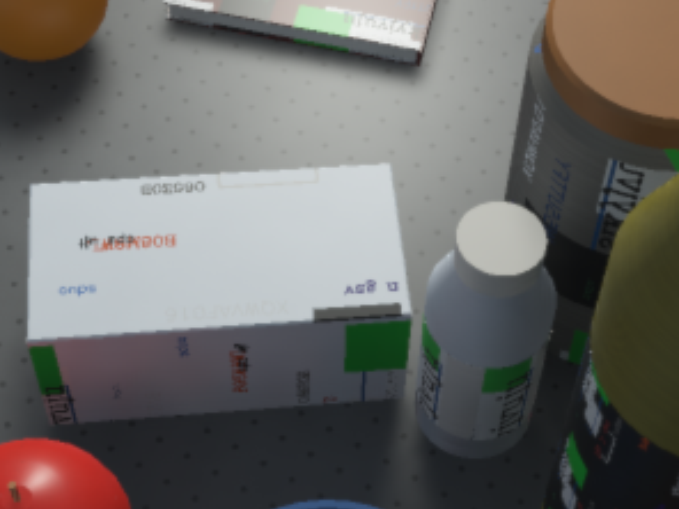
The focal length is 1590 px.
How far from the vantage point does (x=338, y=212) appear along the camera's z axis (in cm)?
59.2

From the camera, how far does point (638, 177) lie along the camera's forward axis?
52.0 centimetres

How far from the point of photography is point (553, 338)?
2.010ft

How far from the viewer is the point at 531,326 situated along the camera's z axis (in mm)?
536

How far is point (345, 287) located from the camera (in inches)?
22.53

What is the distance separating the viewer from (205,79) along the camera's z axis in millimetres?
707

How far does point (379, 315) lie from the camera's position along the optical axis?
22.28 inches

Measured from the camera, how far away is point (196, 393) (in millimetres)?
597

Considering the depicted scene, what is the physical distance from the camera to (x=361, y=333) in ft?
1.881
